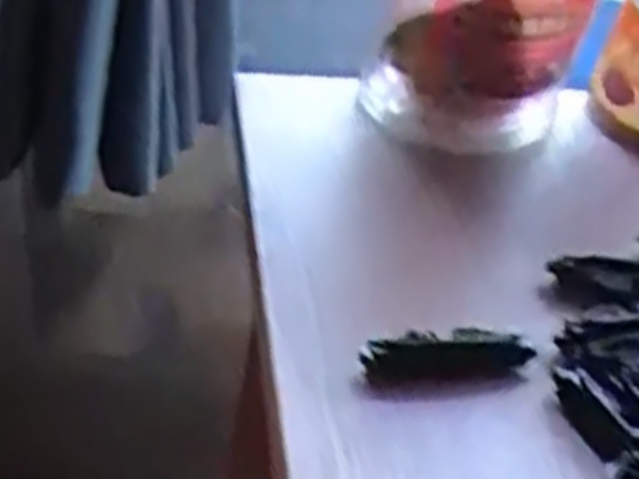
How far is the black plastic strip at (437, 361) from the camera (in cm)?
48.0
